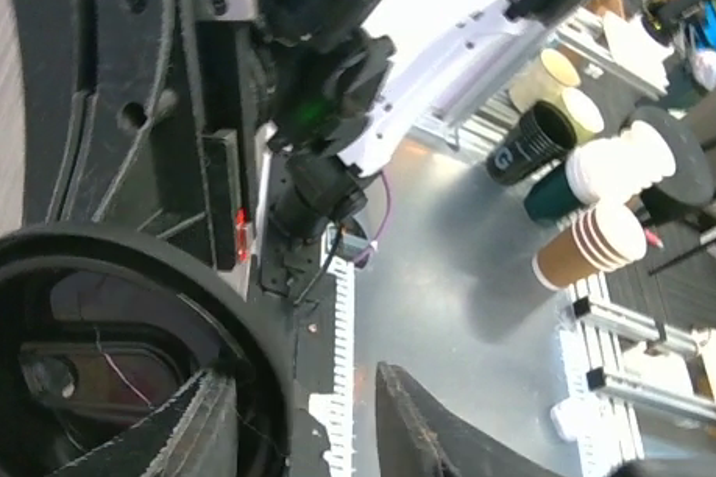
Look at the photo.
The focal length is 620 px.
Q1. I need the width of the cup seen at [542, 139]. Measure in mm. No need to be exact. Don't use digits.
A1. seventy-three millimetres

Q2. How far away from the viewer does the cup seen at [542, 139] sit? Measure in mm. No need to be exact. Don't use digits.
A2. eight hundred sixty-two millimetres

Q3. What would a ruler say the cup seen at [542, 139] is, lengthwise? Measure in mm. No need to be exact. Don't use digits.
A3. one hundred thirty-two millimetres

